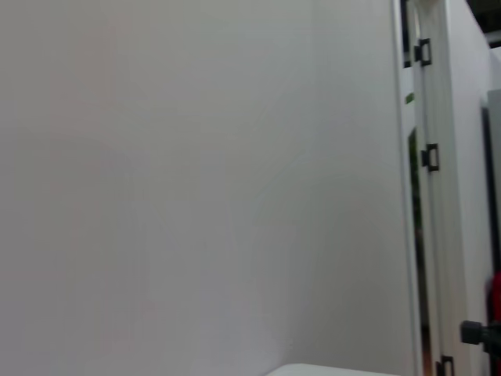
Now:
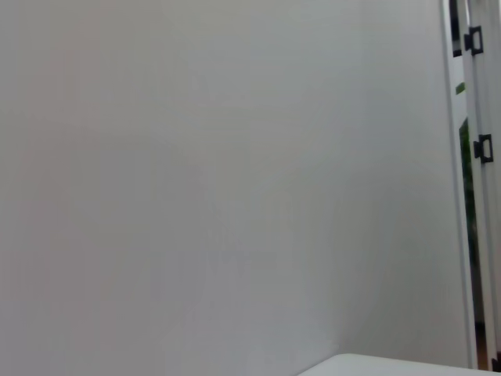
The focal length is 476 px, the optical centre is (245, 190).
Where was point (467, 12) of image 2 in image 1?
[417, 24]
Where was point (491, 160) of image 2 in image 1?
[437, 168]
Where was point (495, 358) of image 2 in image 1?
[439, 361]
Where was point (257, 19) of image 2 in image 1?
[208, 19]
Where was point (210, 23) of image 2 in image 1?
[158, 20]
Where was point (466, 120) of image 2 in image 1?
[415, 129]
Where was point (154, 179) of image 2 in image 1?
[93, 183]
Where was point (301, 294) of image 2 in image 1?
[250, 303]
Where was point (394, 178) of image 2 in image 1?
[344, 185]
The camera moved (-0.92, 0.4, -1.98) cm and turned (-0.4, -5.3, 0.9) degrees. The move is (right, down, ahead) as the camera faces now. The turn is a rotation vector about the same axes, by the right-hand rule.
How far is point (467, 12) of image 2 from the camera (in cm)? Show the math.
Match in image 1: (417, 24)
Lens distortion: small
Corrected for the turn = (417, 24) rotated by (0.4, 5.3, -0.9) degrees = (466, 11)
Shift in x = 466 - 467 = -1 px, too small to triangulate
Depth ~ 218.9 cm
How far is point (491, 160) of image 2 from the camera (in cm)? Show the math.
Match in image 1: (437, 168)
Lens distortion: small
Corrected for the turn = (437, 168) rotated by (0.4, 5.3, -0.9) degrees = (490, 160)
Shift in x = 490 - 491 = -1 px, too small to triangulate
Depth ~ 213.2 cm
